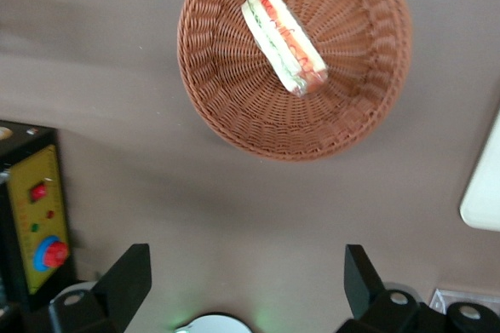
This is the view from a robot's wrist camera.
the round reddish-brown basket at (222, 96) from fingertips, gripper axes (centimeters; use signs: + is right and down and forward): -6.2, -6.6, 33.4
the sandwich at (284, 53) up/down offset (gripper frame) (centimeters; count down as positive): -11.7
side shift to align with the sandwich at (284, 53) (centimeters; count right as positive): 2.5
